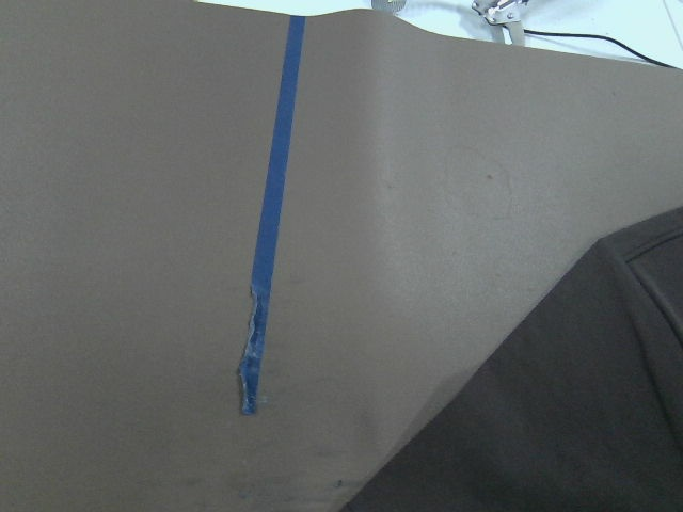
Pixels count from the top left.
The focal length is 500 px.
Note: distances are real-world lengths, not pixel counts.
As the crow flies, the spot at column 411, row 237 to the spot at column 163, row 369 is 13.7cm.
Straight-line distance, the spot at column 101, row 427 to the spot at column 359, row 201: 16.1cm.
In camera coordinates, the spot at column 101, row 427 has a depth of 20.3cm.
